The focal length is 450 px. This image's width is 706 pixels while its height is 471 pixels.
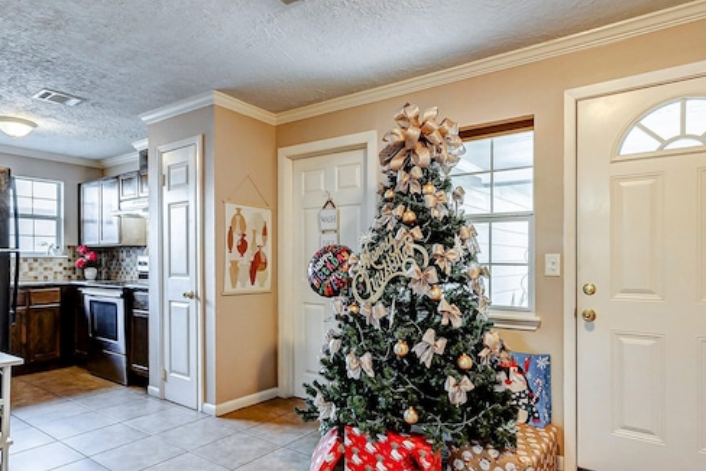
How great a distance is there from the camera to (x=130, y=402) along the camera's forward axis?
3.62m

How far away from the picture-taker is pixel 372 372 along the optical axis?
2137mm

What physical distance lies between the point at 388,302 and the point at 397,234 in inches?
13.5

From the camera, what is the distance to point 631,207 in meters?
2.40

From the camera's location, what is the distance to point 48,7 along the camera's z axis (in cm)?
222

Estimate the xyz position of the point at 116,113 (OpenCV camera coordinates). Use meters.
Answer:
(-2.01, -1.03, 3.84)

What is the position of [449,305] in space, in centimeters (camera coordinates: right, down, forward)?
(44, 33, 211)

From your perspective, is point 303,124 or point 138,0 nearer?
point 138,0

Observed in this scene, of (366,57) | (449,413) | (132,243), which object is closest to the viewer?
(449,413)

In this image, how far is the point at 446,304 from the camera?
211 centimetres

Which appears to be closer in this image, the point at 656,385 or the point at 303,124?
the point at 656,385

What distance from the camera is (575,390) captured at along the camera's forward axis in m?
2.48

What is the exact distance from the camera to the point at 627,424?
235 cm

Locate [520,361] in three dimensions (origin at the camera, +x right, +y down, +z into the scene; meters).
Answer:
(0.96, 0.73, 2.60)

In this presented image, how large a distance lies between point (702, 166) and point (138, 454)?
11.2ft

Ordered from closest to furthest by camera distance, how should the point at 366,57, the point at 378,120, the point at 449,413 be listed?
the point at 449,413
the point at 366,57
the point at 378,120

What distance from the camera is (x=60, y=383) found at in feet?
13.8

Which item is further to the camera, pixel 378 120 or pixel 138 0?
pixel 378 120

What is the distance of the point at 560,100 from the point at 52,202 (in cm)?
565

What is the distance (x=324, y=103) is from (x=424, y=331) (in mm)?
2125

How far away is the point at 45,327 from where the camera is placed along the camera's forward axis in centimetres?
468

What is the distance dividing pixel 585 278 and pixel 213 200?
2528 millimetres

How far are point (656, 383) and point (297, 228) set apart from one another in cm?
261
